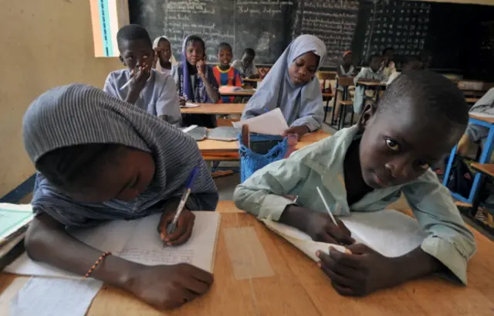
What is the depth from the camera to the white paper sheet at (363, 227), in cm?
75.1
